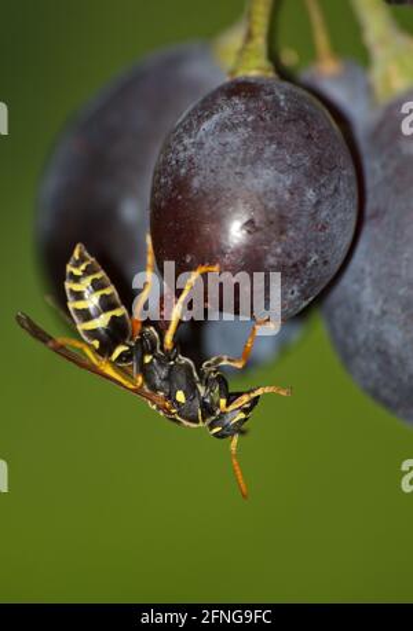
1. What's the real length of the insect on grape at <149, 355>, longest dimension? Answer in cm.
Somewhere around 1.6 centimetres.
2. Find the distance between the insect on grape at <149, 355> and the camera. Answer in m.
The camera is 0.116 metres from the insect on grape at <149, 355>.
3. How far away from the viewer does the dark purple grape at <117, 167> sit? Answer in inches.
4.7 inches.
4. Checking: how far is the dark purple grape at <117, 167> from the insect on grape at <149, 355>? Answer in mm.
I get 15 millimetres.
